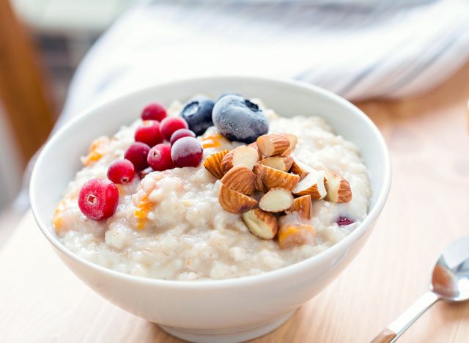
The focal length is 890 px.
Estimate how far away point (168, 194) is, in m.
0.300
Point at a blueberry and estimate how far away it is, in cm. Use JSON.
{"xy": [239, 119], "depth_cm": 31.9}
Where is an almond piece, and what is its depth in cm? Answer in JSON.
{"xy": [234, 201], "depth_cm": 29.3}
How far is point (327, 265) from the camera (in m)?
0.278
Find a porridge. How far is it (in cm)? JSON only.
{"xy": [212, 191], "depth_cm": 30.4}
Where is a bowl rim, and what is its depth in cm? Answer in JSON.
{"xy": [226, 281], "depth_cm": 26.9}
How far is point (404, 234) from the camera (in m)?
0.362
